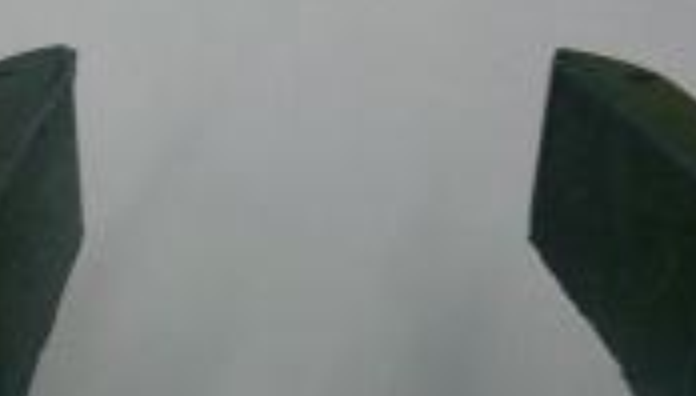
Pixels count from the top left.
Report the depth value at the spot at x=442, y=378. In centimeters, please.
It's roughly 16.2 cm from the lens.

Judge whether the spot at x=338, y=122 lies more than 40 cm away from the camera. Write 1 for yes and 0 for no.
0

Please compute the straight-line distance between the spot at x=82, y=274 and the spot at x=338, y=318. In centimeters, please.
Roughly 5.3 cm in a straight line.

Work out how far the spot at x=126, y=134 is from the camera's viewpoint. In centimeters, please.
About 19.5 cm from the camera.

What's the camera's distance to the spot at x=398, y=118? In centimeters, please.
The depth is 19.5 cm.

